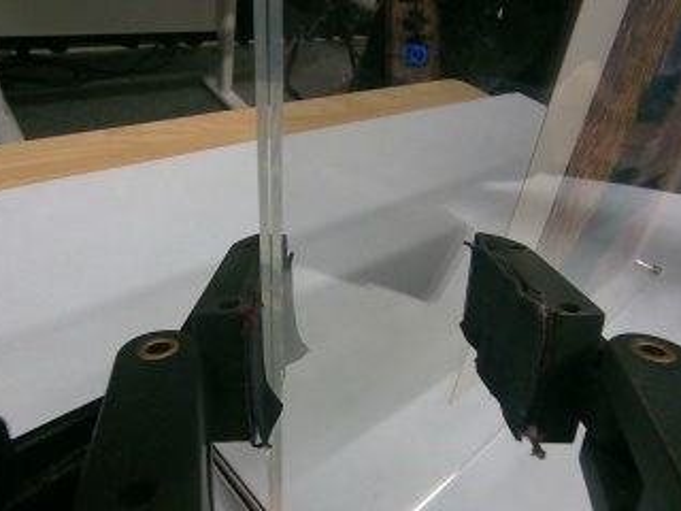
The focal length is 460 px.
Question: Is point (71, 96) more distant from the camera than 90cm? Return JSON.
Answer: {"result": true}

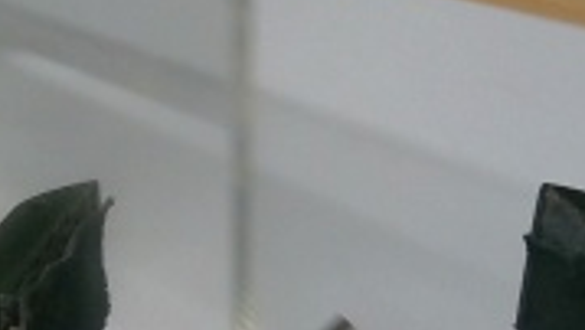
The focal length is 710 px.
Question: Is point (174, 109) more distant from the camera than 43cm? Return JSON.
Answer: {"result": false}

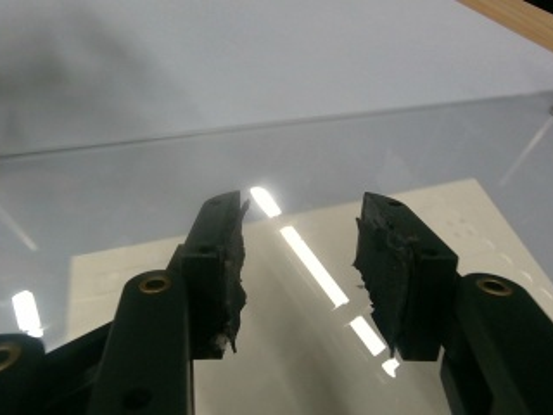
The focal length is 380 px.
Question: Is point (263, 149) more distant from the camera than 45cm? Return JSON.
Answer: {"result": false}

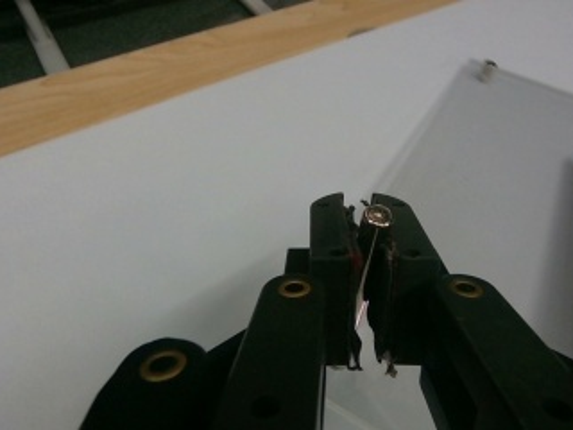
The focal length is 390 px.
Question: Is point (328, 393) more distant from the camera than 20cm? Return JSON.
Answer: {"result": false}

